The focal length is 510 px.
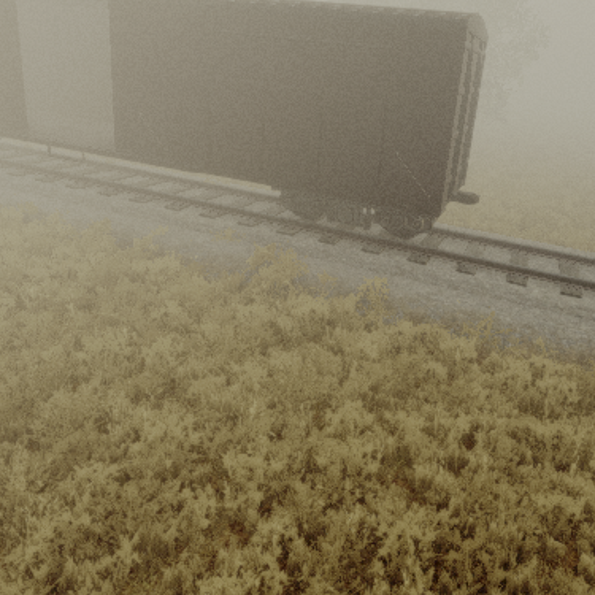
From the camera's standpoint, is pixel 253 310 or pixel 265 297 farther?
pixel 265 297

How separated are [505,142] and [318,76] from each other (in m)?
24.8

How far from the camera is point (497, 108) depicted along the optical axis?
3262 cm

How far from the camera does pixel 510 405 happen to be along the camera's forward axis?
699cm

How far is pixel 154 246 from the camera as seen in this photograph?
11132mm

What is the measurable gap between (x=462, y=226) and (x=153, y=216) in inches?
329

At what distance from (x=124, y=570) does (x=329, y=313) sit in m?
4.85

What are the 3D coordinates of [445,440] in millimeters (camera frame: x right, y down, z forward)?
(1906, 1777, 6590)

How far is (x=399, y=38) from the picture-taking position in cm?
864

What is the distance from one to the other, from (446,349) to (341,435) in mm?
2483

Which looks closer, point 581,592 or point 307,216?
point 581,592

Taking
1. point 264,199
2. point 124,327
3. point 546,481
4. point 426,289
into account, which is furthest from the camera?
point 264,199

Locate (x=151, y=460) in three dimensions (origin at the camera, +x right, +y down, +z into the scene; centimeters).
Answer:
(-146, 164, 592)

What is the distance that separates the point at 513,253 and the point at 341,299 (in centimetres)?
485

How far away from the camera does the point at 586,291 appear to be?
9.54 metres

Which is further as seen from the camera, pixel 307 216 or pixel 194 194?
pixel 194 194

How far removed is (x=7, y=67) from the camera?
42.8 ft

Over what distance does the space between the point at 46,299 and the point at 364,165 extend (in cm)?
615

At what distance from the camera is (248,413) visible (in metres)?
6.75

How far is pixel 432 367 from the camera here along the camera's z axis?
7.60 metres

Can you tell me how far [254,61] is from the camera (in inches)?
397

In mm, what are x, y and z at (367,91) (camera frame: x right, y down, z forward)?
(1349, -4008, 9290)

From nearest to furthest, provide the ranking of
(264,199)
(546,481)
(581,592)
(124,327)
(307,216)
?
(581,592) < (546,481) < (124,327) < (307,216) < (264,199)
